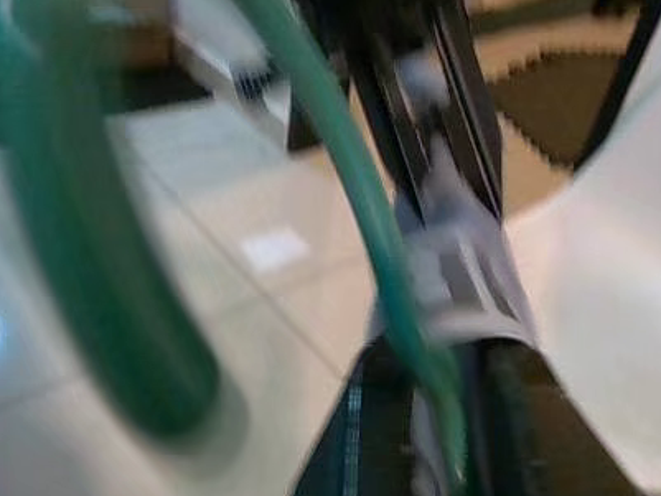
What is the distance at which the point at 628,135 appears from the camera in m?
0.897

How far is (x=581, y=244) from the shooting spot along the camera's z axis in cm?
93.0

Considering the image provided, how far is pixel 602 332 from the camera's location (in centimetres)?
81.8

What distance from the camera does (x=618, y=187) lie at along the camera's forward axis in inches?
36.07

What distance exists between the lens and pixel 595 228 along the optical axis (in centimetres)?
93.4

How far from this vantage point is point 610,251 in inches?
36.26

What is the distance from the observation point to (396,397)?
75mm

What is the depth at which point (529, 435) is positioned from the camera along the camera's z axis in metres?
0.072
